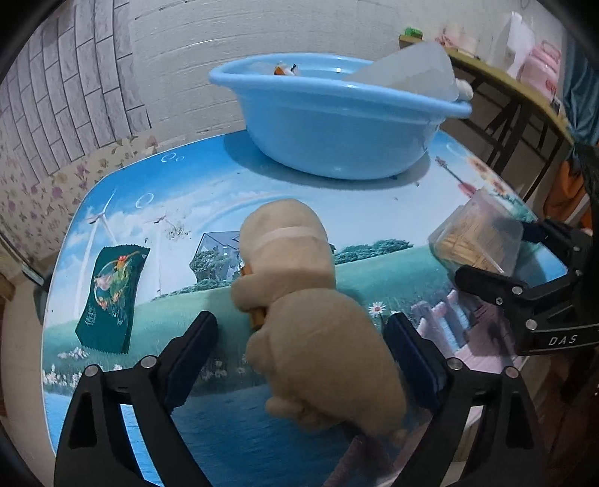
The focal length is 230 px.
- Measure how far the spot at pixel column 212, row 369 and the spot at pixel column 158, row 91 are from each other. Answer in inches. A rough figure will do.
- About 30 in apart.
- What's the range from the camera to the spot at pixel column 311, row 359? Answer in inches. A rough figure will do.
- Roughly 3 in from the viewpoint.
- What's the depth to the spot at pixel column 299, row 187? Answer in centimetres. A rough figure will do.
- It's about 19 cm away.
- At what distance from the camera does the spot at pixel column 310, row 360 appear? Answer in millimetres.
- That's 68 mm.
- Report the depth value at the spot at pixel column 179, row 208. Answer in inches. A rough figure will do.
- Somewhere near 7 in.
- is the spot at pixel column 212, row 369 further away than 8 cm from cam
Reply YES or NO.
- YES
